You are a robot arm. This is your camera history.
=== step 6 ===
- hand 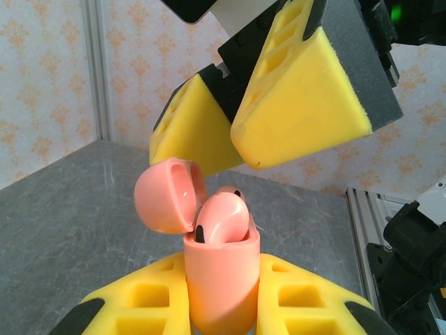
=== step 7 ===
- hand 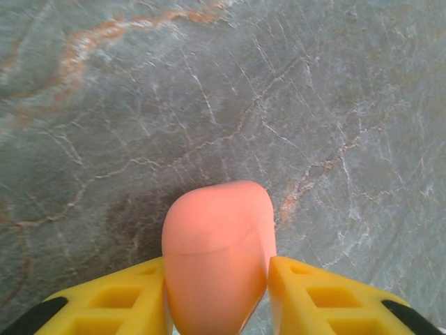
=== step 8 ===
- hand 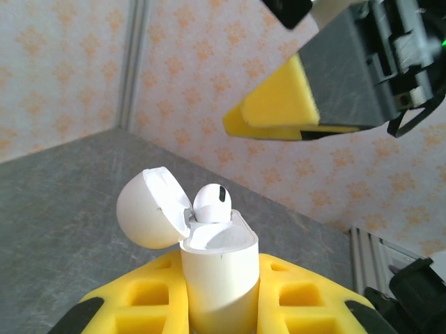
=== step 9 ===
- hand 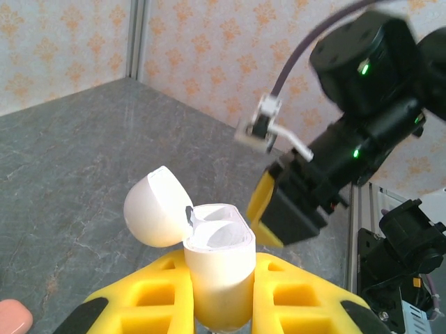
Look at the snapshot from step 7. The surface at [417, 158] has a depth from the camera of 25.4 cm.
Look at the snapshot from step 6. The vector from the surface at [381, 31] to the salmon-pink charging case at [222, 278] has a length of 11.4 cm.
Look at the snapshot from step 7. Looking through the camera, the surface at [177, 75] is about 11.0 cm away.
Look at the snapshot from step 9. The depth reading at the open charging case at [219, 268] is 7.1 cm.
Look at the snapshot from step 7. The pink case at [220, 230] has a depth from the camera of 7.0 cm.
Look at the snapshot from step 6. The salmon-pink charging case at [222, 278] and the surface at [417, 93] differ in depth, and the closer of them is the salmon-pink charging case at [222, 278].
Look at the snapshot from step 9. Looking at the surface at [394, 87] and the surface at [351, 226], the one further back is the surface at [351, 226].
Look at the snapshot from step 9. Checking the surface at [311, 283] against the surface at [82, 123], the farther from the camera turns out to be the surface at [82, 123].
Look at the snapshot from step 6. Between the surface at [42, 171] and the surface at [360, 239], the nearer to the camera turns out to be the surface at [360, 239].
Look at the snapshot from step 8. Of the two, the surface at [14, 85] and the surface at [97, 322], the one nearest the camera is the surface at [97, 322].
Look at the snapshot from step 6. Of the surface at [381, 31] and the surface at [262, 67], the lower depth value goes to the surface at [262, 67].
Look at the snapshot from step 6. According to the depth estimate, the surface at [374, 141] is 64.1 cm from the camera.
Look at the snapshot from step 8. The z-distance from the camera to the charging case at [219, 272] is 6.5 cm.
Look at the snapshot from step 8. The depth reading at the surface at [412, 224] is 65.4 cm.
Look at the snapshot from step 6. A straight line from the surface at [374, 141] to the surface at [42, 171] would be 78.2 cm long.
